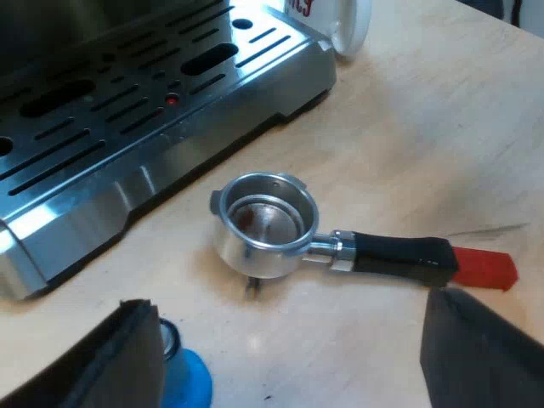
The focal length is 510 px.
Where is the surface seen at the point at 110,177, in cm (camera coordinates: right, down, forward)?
(-10.4, -2.4, 31.9)

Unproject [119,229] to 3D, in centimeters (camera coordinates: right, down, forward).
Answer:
(-10.3, 0.8, 33.5)

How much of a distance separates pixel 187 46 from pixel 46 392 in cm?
37.1

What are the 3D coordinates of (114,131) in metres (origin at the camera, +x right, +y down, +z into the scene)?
(-0.108, -0.056, 0.341)

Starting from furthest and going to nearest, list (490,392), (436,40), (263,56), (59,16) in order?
(436,40)
(263,56)
(59,16)
(490,392)

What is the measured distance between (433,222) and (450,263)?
6.5 centimetres

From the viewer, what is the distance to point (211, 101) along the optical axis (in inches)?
14.59

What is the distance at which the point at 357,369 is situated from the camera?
308 mm

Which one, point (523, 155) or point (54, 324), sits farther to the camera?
point (523, 155)

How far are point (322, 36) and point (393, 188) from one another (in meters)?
0.148

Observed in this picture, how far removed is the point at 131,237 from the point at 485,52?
42.3cm

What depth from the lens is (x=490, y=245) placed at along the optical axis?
1.248 feet

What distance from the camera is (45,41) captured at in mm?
373

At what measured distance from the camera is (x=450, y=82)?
0.512m

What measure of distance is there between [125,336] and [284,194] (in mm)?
230

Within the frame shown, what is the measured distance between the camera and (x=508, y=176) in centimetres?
43.0

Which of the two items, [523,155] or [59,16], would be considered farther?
[523,155]

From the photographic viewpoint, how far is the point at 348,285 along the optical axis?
34.6 cm

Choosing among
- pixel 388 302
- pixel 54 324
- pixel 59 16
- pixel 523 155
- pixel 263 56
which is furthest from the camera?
pixel 523 155

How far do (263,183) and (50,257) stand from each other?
0.432ft

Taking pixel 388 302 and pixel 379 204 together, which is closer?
pixel 388 302

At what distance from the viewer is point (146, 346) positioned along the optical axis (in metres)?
0.107

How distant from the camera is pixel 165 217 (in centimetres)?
37.0
